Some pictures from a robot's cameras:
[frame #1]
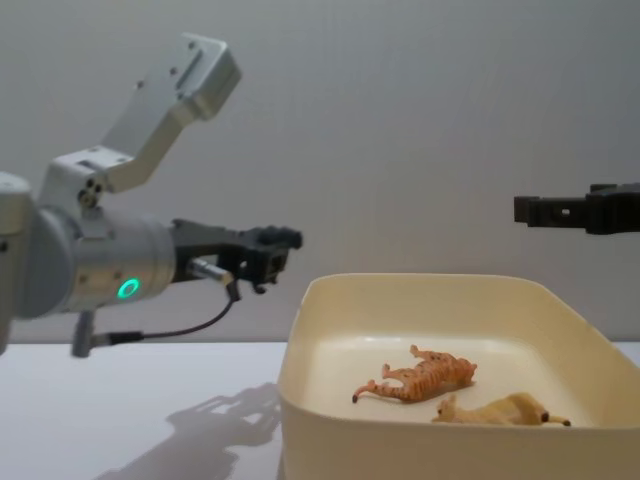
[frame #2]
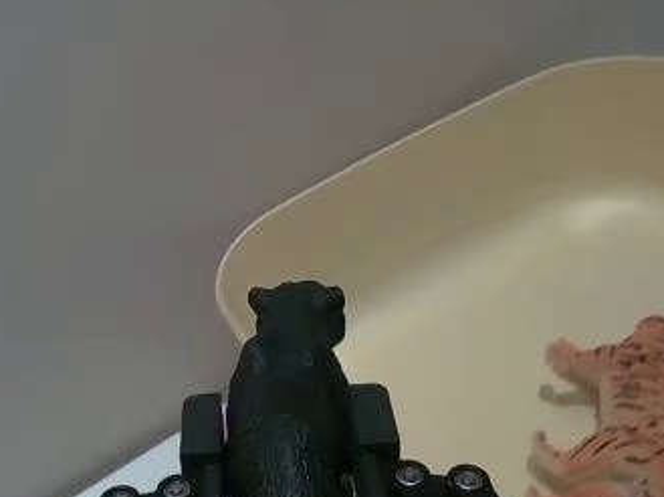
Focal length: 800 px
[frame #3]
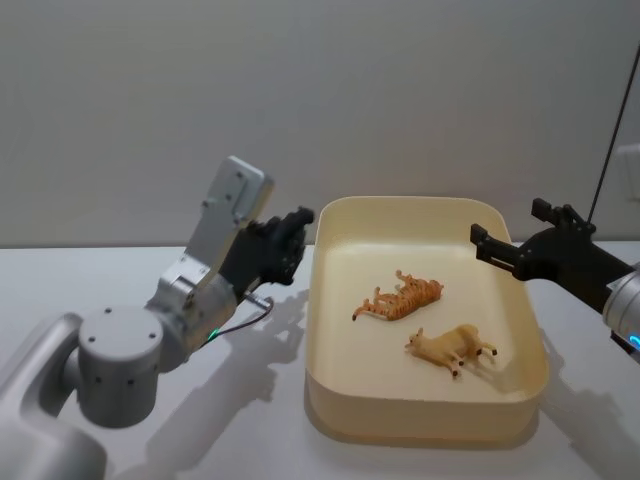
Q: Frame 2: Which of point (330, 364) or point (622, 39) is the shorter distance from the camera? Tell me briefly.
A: Point (330, 364), it seems.
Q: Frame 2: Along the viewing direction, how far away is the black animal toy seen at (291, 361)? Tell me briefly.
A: 17.0 cm, roughly.
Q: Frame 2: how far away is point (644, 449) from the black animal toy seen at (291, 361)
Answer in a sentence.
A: I'd say 18.5 cm.
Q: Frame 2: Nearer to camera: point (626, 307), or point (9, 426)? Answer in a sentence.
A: I'd say point (9, 426).
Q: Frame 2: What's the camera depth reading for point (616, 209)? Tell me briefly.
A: 42.9 cm or so.
